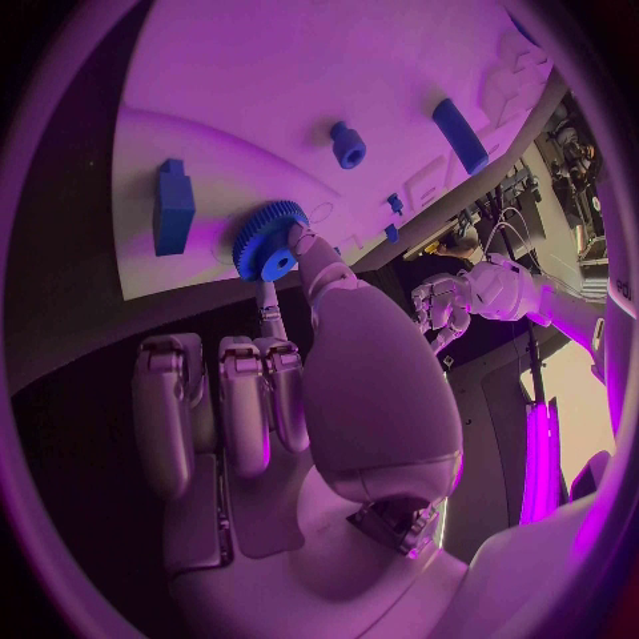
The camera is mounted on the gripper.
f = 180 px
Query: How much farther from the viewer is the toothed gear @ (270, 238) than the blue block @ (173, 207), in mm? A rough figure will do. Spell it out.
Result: seventy millimetres
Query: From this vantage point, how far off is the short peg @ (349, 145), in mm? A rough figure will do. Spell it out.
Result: fifty-eight millimetres
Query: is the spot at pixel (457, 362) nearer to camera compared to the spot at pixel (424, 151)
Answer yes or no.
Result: no
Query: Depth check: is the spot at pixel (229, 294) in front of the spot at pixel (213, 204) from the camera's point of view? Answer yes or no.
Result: no
